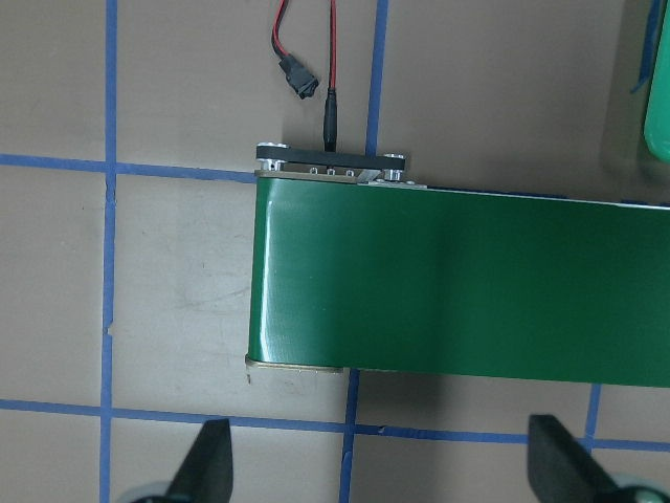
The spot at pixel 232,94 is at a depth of 44 cm.
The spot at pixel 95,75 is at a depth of 44 cm.
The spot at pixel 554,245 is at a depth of 39 cm.
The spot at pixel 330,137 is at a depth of 44 cm.
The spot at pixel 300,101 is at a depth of 44 cm.
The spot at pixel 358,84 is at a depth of 44 cm.
